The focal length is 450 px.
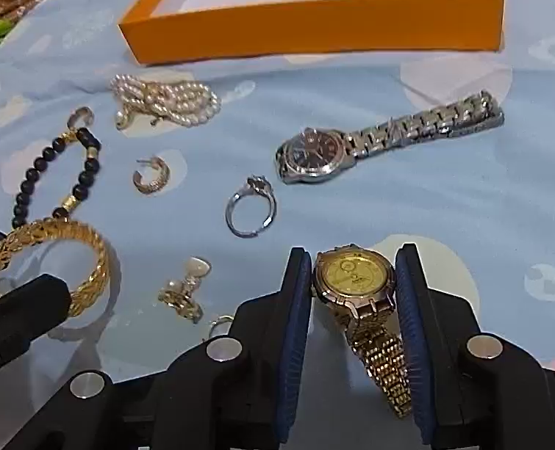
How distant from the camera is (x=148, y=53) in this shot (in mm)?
247

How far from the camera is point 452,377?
71 mm

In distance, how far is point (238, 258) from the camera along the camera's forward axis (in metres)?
0.168

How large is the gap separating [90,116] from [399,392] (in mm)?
222

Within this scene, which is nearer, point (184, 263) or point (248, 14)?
point (184, 263)

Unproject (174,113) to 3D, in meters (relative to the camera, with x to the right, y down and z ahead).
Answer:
(-0.053, -0.054, 0.222)

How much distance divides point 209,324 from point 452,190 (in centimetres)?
9.8

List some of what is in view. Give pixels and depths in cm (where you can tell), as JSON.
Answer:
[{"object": "ring", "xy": [250, 210]}, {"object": "silver watch", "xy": [389, 131], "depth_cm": 17.4}, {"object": "gold watch", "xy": [356, 282], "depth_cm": 11.7}, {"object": "empty orange box", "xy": [316, 25], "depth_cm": 20.3}]

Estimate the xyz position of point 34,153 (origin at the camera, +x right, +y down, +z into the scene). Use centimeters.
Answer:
(-15.0, -3.7, 24.8)

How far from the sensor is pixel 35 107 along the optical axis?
0.279 m

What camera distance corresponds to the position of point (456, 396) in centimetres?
6.7

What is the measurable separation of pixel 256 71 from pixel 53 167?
0.127 metres

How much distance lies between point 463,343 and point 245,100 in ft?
0.546

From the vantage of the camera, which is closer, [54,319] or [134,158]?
[54,319]

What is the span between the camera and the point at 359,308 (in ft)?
0.368

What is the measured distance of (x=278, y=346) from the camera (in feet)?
0.272

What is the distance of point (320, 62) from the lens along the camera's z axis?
0.698 feet

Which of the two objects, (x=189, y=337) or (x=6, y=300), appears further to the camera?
(x=189, y=337)
